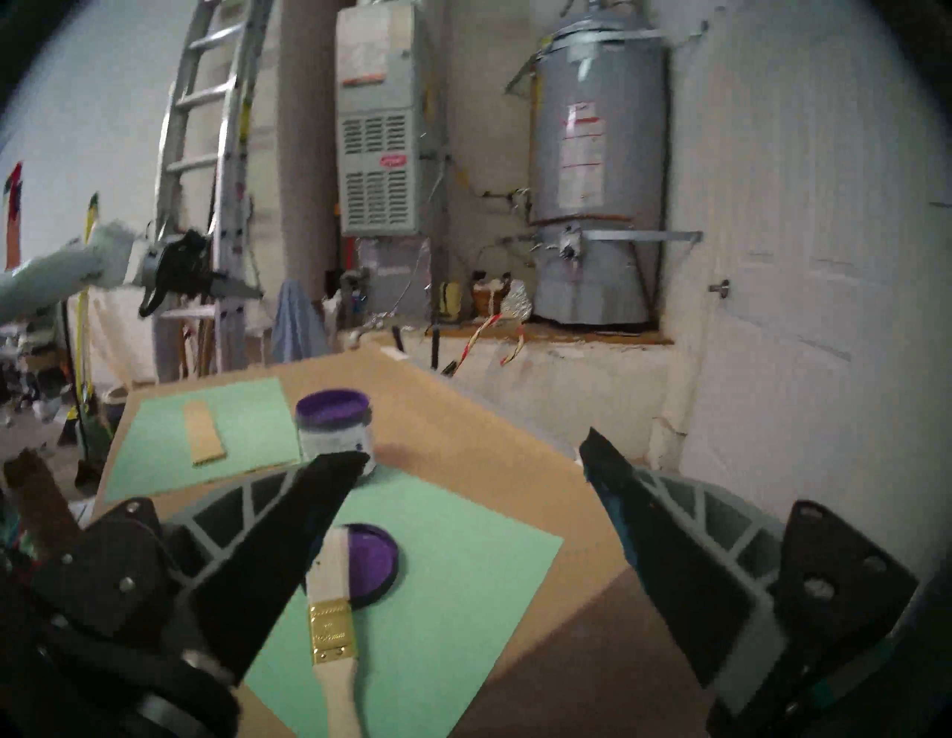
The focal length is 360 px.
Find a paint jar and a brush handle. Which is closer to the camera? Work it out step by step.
Paint jar: pixel (332, 419), depth ≈ 31.4 cm
Brush handle: pixel (335, 675), depth ≈ 16.4 cm
Compare the depths: 16.4 < 31.4
Closer to the camera: brush handle
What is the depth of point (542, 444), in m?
0.421
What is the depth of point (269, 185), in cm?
150.4
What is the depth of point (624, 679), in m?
0.174
